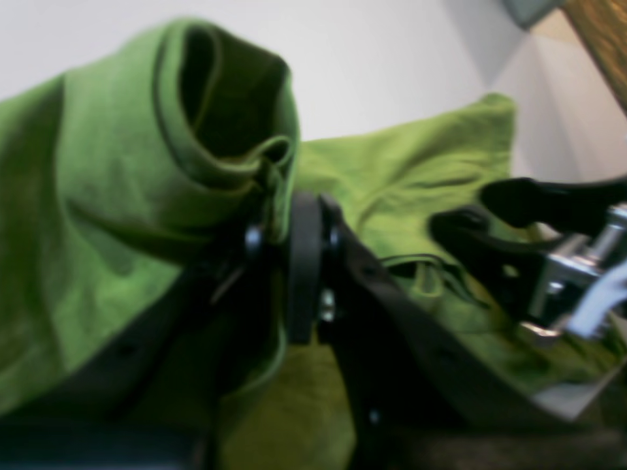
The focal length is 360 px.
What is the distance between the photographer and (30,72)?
157 millimetres

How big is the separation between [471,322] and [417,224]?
7.3cm

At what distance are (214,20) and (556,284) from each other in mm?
246

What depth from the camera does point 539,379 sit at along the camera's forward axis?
25.5 cm

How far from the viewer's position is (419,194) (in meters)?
0.257

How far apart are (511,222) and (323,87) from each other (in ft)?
0.541

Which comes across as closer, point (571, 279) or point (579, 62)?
point (571, 279)

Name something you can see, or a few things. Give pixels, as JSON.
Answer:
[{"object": "T-shirt", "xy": [56, 215]}]

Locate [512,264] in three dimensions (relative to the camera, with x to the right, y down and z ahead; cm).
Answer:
(10.9, 1.6, 20.5)

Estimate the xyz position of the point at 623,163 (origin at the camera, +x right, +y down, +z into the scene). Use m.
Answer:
(0.340, -0.079, 0.415)

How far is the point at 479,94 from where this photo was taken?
32.4cm

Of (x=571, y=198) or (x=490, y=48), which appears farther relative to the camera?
(x=490, y=48)

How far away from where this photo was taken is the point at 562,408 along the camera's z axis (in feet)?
0.864

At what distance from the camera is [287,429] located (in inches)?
6.76

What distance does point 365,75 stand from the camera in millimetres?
267

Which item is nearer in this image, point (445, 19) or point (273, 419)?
point (273, 419)

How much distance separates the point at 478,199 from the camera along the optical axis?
27.6 centimetres

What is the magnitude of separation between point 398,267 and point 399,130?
0.104m
